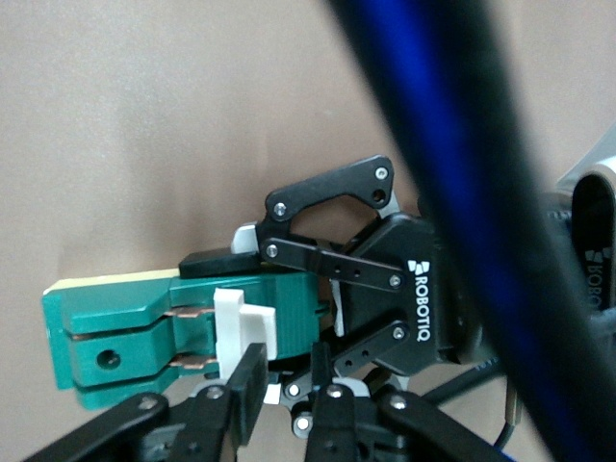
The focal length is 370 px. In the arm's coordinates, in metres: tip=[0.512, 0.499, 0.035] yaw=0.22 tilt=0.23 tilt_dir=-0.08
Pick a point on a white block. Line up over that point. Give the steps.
White block: at (240, 331)
Spot straight below the gripper: (280, 351)
Error right in the image ≈ -0.019 m
Error up in the image ≈ 0.017 m
Image right, in the arm's axes = (cos(yaw), sin(yaw)) = (cos(0.22), sin(0.22)) = (0.976, 0.218)
Image up, in the arm's axes = (-sin(yaw), cos(yaw)) = (-0.218, 0.976)
Move = error right · image right + error up · image up = -0.019 · (0.976, 0.218) + 0.017 · (-0.218, 0.976) = (-0.022, 0.012) m
Goal = tip + move = (0.512, 0.499) + (-0.022, 0.012) = (0.490, 0.511) m
Distance to move = √((-0.022)² + 0.012²) = 0.025 m
Lined up to begin with (within 0.02 m)? 0.025 ≥ 0.02, so no
